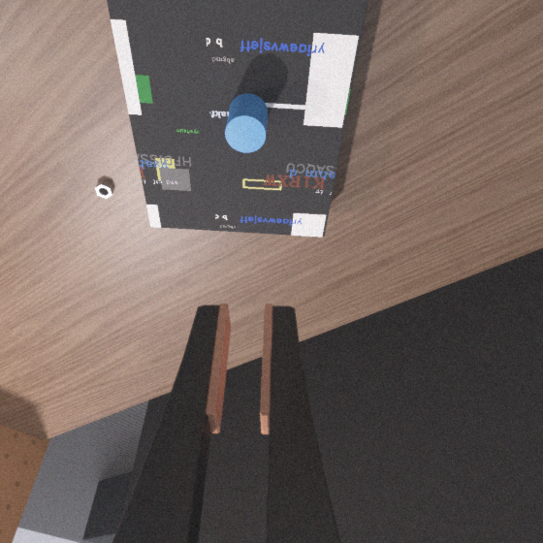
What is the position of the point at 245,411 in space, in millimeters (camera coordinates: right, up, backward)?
(-49, -267, -856)

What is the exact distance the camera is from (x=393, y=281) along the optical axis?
1.548 feet

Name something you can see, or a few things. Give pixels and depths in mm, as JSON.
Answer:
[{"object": "nut", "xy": [107, 187], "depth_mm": 385}, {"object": "book", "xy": [198, 90], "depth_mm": 292}, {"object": "cylinder", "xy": [246, 123], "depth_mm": 276}]

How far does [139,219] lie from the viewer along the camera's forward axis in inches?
16.52

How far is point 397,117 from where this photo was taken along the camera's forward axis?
0.338m

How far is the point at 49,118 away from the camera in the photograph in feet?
1.139

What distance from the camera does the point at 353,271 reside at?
46.2cm

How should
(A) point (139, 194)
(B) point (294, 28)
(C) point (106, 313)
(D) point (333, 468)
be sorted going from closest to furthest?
1. (B) point (294, 28)
2. (A) point (139, 194)
3. (C) point (106, 313)
4. (D) point (333, 468)

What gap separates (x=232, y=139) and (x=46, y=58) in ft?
0.494

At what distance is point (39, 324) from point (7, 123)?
27.8 centimetres

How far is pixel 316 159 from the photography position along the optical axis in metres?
0.327

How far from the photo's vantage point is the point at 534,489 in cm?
51.0

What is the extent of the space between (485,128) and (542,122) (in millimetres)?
41

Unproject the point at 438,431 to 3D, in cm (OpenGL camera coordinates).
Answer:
(22.8, -21.8, -61.3)

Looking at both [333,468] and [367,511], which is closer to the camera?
[367,511]

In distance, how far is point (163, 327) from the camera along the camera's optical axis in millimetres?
545

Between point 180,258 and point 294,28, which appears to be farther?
point 180,258

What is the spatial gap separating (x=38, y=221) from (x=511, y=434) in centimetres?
59.0
